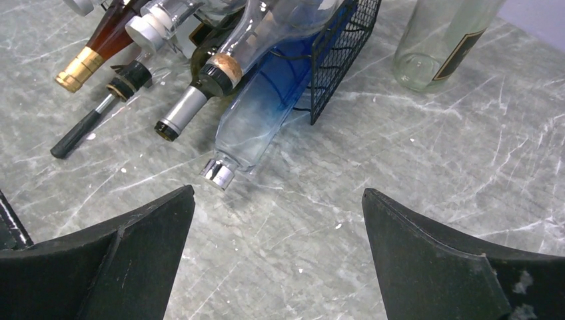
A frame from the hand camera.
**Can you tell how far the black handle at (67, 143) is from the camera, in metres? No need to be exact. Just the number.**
0.39

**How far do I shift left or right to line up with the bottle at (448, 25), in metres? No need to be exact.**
right 0.18

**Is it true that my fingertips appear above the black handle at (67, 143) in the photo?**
no

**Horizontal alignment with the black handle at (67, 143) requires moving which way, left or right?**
left

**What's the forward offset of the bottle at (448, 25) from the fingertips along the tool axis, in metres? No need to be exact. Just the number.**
0.23

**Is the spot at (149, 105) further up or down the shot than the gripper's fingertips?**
up

